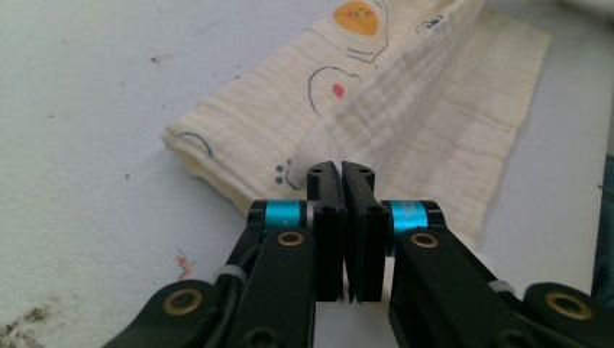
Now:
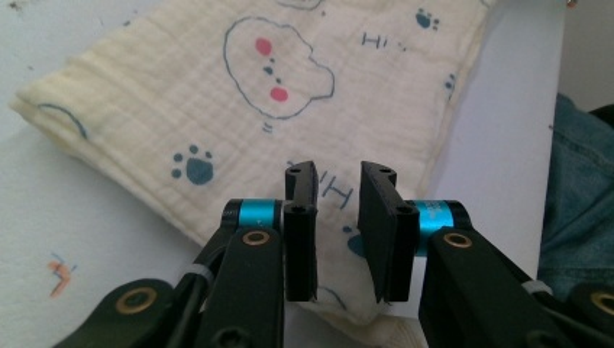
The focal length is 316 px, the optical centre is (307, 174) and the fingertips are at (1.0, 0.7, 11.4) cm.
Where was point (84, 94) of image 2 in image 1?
[210, 124]
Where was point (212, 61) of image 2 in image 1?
[300, 99]
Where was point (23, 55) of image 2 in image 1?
[159, 97]
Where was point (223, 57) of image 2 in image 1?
[308, 96]
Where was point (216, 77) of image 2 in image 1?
[304, 111]
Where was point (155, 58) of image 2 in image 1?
[258, 97]
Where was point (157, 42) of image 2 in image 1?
[259, 86]
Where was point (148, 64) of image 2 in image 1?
[253, 101]
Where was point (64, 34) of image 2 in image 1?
[187, 81]
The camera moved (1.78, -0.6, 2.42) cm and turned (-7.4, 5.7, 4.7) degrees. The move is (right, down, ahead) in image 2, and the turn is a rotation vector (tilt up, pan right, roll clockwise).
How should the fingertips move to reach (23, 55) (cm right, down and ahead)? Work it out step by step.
Same point in image 1: (159, 97)
Lens distortion: small
Without the rotation = (159, 97) rotated by (7.4, -5.7, -4.7) degrees = (103, 62)
Shift in x = 103 - 23 = 80 px
Pixels from centre = 103 - 307 = -204 px
Depth = (focal length · move right - pixels from centre · move ahead) / shift = (316 · 1.78 - (-204) · 2.42) / 80 = (562.48 - (-493.68)) / 80 = 1056.16 / 80 = 13.2 cm
Right of the camera = (x - centre x) · depth / focal length = (23 - 307) · 13.2 / 316 = -11.9 cm
Down from the camera = (y - centre y) · depth / focal length = (55 - 174) · 13.2 / 316 = -5.0 cm
Offset = (right, down, depth) - fingertips = (-11.9, -5.0, 13.2) - (1.0, 0.7, 11.4) = (-12.9, -5.7, 1.8) cm
Between the fingers? no
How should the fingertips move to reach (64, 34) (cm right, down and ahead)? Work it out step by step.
Same point in image 1: (187, 81)
Lens distortion: small
Without the rotation = (187, 81) rotated by (7.4, -5.7, -4.7) degrees = (133, 42)
Shift in x = 133 - 64 = 69 px
Pixels from centre = 133 - 307 = -174 px
Depth = (focal length · move right - pixels from centre · move ahead) / shift = (316 · 1.78 - (-174) · 2.42) / 69 = (562.48 - (-421.08)) / 69 = 983.56 / 69 = 14.3 cm
Right of the camera ≈ -11.2 cm
Down from the camera ≈ -6.4 cm
Offset = (right, down, depth) - fingertips = (-11.2, -6.4, 14.3) - (1.0, 0.7, 11.4) = (-12.2, -7.1, 2.9) cm
Between the fingers? no
